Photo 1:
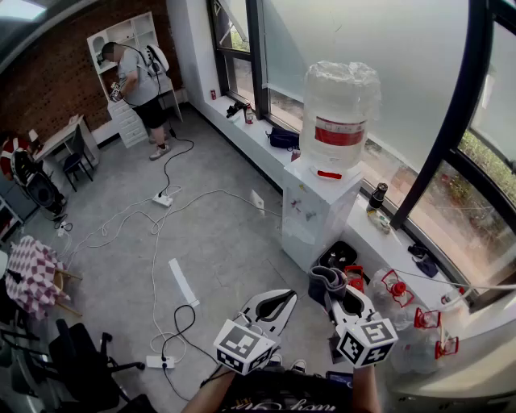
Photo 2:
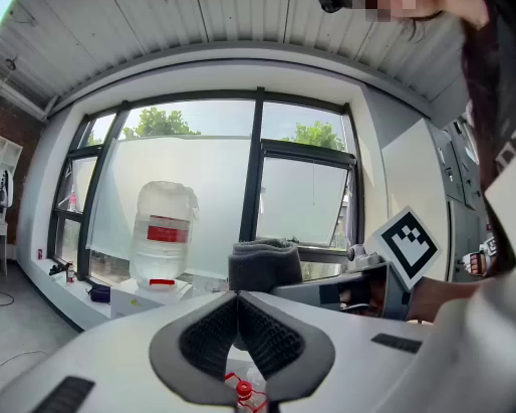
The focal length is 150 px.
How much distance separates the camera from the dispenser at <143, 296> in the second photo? 0.42 metres
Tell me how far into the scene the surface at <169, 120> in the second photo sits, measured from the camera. 1.34 metres
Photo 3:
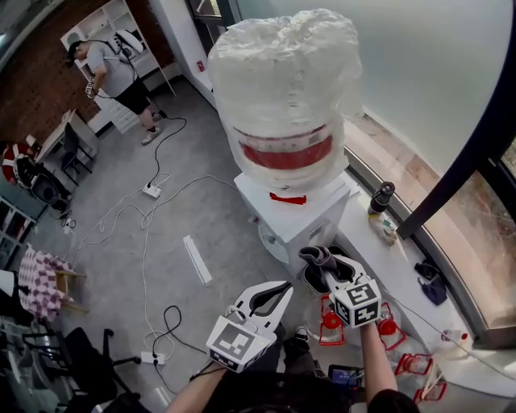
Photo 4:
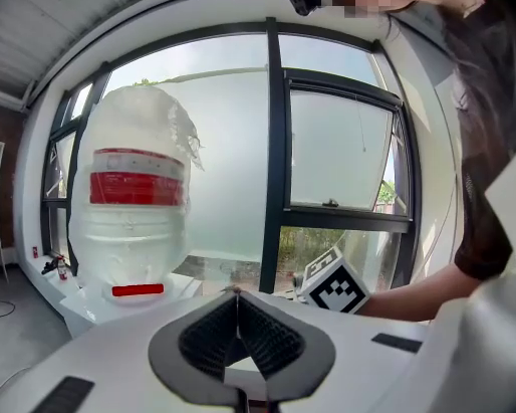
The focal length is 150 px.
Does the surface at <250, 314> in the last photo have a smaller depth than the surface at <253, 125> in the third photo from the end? yep
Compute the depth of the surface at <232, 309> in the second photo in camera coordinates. 0.09 metres
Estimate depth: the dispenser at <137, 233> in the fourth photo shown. 0.22 metres
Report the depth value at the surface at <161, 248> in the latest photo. 0.26 metres
